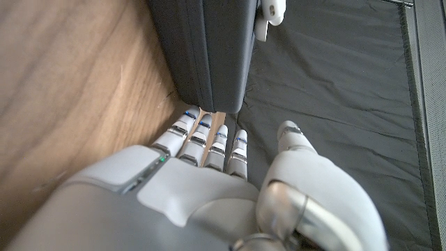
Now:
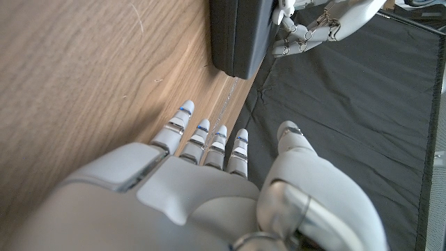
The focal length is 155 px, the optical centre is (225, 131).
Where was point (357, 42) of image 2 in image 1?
[326, 23]
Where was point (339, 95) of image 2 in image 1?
[322, 81]
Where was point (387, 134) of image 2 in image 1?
[376, 110]
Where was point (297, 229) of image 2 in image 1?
on the gripper
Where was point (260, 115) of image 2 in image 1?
[247, 120]
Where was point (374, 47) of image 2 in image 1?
[343, 25]
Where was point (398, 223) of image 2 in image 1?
[407, 200]
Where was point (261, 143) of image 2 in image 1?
[255, 152]
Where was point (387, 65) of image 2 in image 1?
[359, 41]
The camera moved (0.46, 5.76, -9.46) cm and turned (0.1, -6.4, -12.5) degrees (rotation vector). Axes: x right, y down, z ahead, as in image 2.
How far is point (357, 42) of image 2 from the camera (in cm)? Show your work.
Match in image 1: (326, 23)
Lens distortion: small, but non-square pixels can throw off triangulation
Depth ≈ 82.4 cm
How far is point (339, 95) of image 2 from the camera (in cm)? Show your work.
Match in image 1: (322, 81)
Lens distortion: small
Corrected for the turn = (322, 81) rotated by (-0.1, 6.4, 12.5) degrees = (357, 103)
Shift in x = 357 - 339 = 18 px
Pixels from centre = 357 - 225 = 132 px
Depth = (focal length * move right - pixels from centre * move ahead) / shift = (155 * 0.46 - 132 * (-9.46)) / 18 = (71.3 - (-1248.72)) / 18 = 1320.02 / 18 = 73.3 cm
